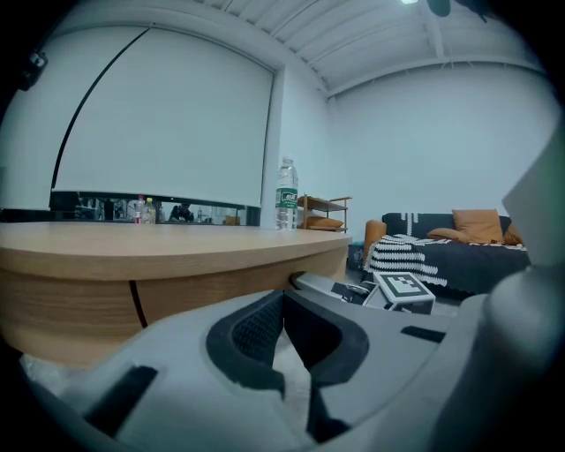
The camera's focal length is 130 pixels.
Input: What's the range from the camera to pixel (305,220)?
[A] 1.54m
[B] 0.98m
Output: B
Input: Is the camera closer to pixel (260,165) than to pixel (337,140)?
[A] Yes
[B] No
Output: A
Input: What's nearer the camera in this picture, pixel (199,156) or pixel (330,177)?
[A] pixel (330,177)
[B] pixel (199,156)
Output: B
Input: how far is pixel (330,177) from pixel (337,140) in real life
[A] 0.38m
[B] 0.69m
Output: B
